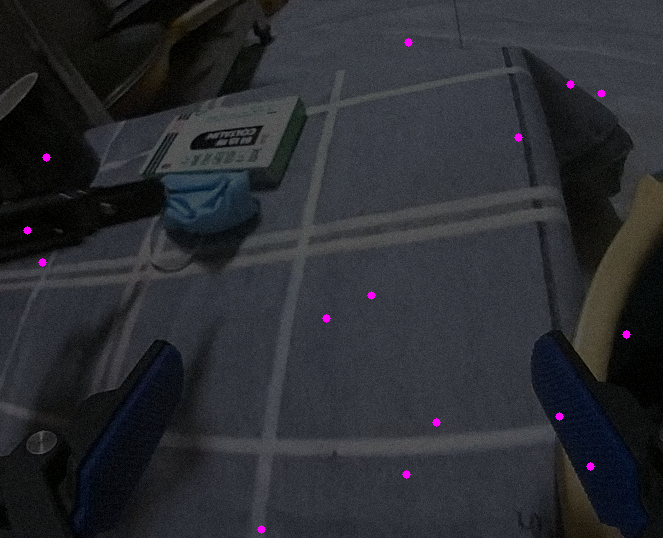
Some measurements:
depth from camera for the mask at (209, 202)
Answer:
About 0.274 metres
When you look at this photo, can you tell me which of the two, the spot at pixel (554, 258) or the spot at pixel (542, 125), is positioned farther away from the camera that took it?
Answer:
The spot at pixel (542, 125)
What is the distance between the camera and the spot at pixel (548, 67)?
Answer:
About 0.318 metres
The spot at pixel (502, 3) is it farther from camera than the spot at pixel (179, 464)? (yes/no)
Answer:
Yes
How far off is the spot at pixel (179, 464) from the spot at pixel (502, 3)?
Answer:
About 0.920 metres
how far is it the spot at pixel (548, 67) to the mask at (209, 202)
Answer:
About 0.277 metres
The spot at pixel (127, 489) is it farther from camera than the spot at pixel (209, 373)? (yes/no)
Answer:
No
